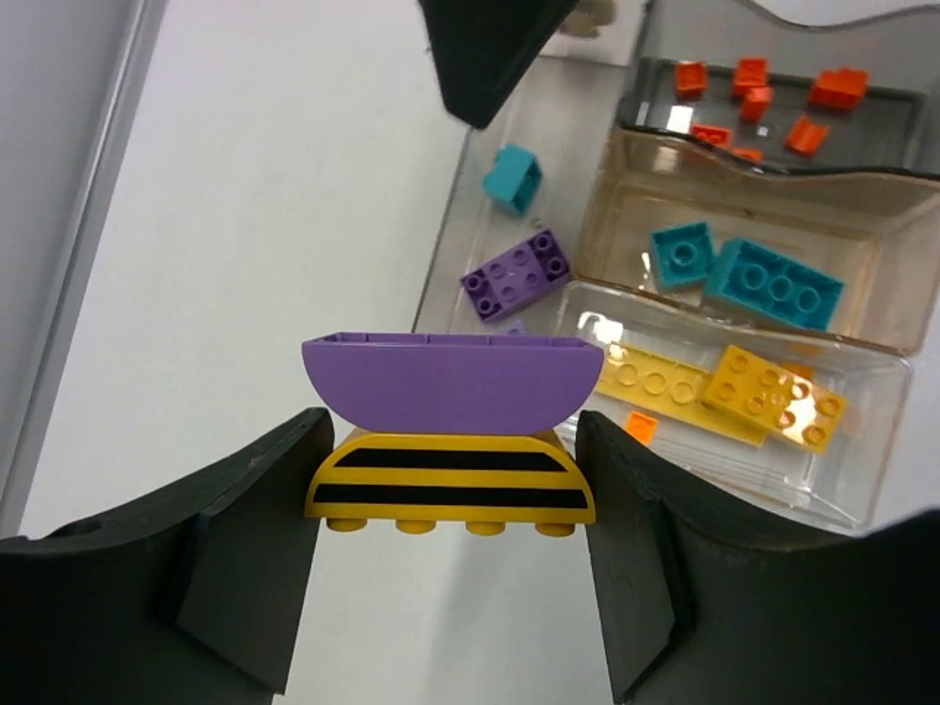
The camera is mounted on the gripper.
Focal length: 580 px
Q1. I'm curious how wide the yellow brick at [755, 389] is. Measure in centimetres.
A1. 3 centimetres, roughly.

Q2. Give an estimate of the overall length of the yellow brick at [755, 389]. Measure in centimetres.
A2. Around 6 centimetres, longest side.

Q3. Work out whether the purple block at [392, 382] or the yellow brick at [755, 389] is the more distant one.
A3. Farther: the yellow brick

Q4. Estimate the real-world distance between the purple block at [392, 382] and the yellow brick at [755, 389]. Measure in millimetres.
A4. About 239 millimetres, straight-line.

